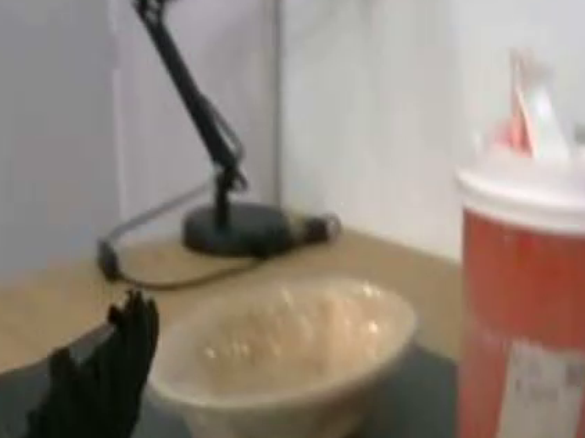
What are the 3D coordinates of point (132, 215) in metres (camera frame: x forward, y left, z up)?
(1.362, 0.304, 0.001)

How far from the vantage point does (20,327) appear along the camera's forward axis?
69.6 centimetres

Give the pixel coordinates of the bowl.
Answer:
[286, 370]

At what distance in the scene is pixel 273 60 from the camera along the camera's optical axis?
107.5 centimetres

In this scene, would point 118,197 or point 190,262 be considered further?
point 118,197

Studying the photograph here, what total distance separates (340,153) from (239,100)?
0.647ft

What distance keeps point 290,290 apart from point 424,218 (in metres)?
0.409

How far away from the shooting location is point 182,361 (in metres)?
0.468

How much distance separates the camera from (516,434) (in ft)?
0.992

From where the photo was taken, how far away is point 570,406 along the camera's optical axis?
0.977 feet

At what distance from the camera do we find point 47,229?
1.272m

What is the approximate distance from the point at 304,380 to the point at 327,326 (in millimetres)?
40

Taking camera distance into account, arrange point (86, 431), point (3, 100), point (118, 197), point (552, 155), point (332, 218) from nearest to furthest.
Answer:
point (86, 431) → point (552, 155) → point (332, 218) → point (3, 100) → point (118, 197)

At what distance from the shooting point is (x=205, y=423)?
42.2 cm

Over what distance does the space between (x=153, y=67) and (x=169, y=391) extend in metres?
0.909

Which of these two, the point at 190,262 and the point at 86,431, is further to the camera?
the point at 190,262

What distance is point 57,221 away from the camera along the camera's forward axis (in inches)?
50.48

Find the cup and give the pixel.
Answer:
(537, 394)

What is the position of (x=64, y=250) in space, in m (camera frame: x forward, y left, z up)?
(1.300, 0.412, -0.047)
